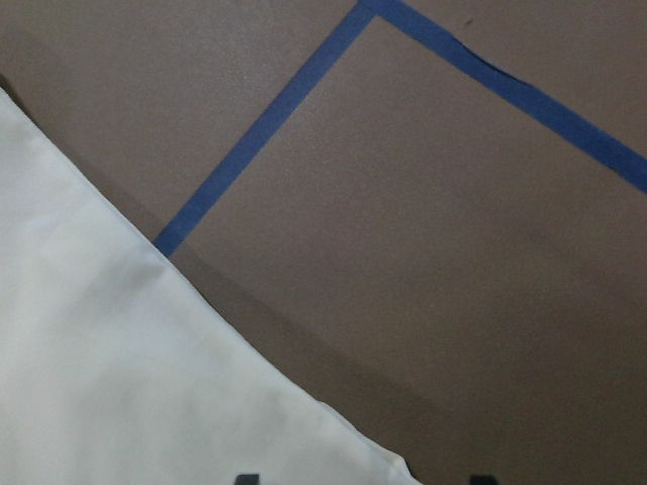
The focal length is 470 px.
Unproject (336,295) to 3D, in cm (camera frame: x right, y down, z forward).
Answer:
(0.4, 2.1, 17.5)

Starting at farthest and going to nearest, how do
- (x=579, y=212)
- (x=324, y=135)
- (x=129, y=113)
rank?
(x=129, y=113) → (x=324, y=135) → (x=579, y=212)

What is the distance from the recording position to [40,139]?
21.1 centimetres

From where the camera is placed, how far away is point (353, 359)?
170 mm

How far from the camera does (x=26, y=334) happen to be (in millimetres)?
190

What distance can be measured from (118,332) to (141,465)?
50mm

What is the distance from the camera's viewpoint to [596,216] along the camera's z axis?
16.1 cm

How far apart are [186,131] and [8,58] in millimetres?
110

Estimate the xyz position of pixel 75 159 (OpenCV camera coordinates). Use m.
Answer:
(-0.113, -0.037, 0.211)

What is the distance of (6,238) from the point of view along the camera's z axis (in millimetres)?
200

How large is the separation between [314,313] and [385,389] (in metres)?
0.037

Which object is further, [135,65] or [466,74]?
[135,65]

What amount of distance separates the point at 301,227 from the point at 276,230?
0.034ft

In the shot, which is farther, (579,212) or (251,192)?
(251,192)

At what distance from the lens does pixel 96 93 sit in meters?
0.215

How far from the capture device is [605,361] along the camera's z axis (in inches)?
6.05

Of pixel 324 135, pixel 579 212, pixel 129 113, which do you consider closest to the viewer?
pixel 579 212

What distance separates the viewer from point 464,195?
0.564ft

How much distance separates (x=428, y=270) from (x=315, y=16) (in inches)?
4.59

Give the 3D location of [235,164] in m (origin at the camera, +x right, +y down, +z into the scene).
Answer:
(-0.037, -0.032, 0.194)

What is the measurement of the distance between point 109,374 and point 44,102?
13.2cm

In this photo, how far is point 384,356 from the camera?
16.8 centimetres

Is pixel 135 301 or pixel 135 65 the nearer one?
pixel 135 301
